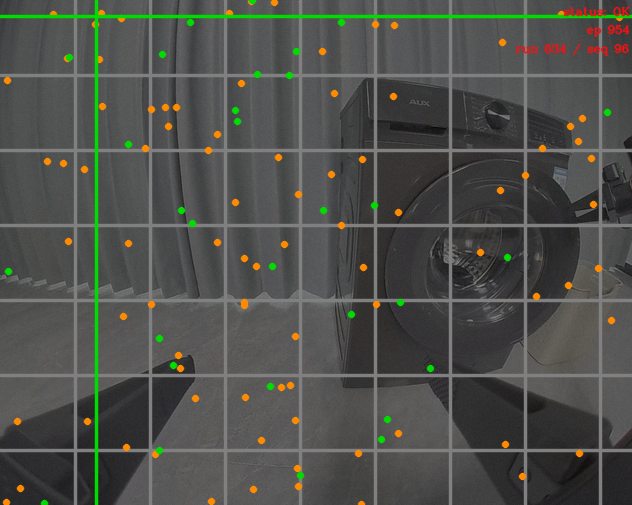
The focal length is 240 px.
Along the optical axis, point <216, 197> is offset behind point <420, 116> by 0.576 meters.
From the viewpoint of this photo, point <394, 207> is 0.496 meters away.
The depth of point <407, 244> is 0.499 meters.
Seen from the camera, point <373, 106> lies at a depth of 0.410 meters.
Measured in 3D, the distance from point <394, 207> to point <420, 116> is 0.191 meters.
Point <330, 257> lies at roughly 1.076 meters from the camera.
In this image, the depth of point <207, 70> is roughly 0.776 meters.
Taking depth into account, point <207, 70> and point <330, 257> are 0.957 meters apart.
